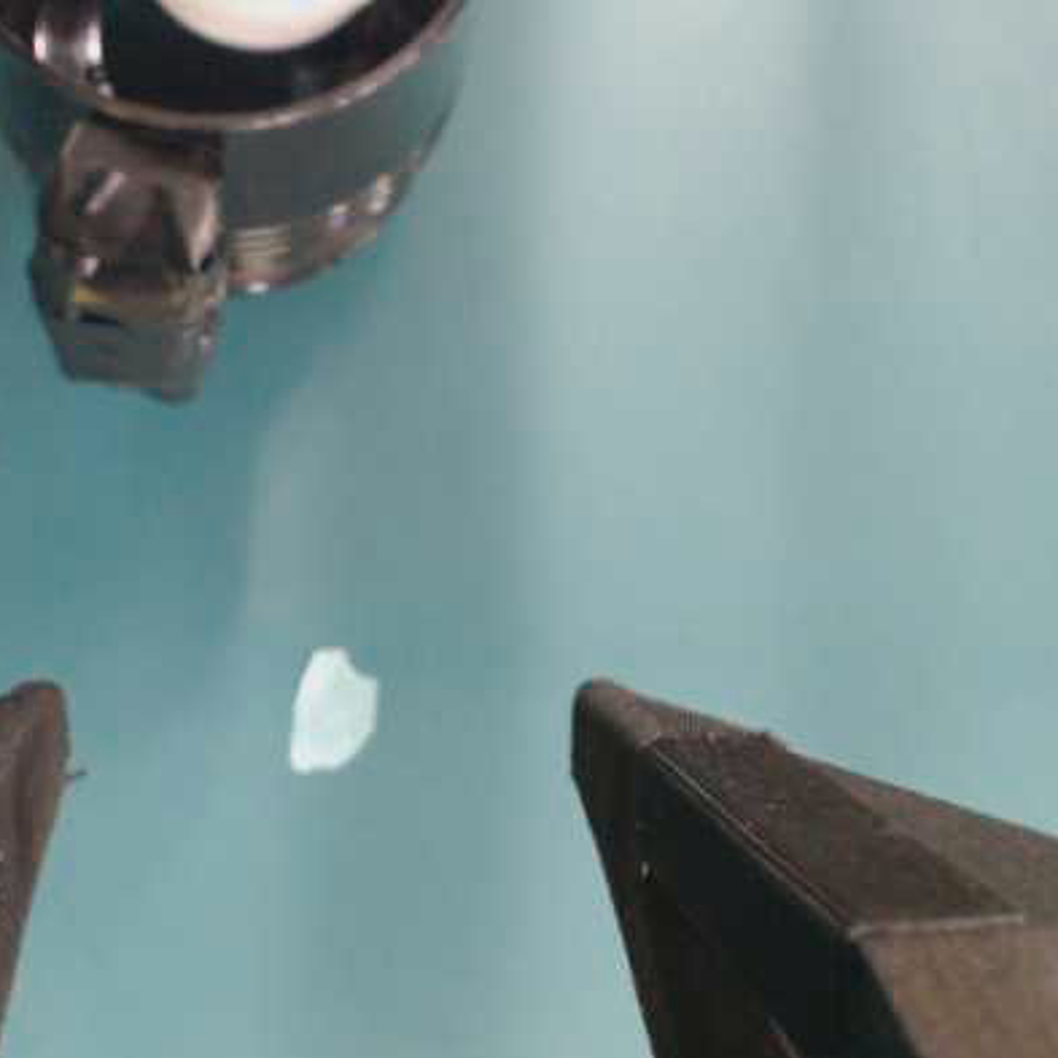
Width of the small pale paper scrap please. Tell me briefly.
I'd put it at 0.5 inches.
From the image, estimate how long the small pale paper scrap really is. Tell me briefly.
0.7 inches end to end.
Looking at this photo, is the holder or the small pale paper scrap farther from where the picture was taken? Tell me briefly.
the small pale paper scrap
